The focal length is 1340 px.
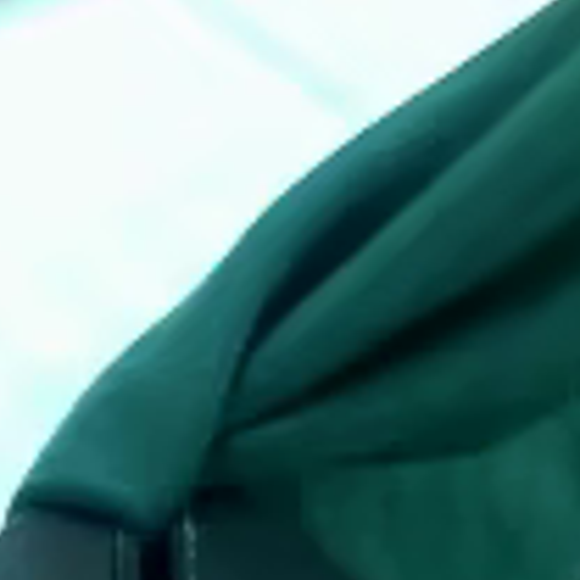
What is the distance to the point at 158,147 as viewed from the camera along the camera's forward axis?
0.964 meters

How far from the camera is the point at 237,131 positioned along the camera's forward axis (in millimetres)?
1002

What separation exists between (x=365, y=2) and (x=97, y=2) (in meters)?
0.240

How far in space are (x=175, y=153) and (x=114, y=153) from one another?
47 mm

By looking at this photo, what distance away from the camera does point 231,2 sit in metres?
1.102

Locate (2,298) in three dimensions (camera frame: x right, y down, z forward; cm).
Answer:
(-18.1, 0.5, 83.3)

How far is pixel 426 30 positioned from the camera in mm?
1157

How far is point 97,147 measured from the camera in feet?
3.100

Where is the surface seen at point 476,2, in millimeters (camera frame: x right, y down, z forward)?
(165, -255, 1206)

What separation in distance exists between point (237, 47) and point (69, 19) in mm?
134

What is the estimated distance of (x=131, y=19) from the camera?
105.1 cm

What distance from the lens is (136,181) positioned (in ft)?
3.070

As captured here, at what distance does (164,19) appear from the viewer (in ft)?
3.485

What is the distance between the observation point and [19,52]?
38.88 inches

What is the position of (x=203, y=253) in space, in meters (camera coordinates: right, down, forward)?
(-0.059, -0.025, 0.912)
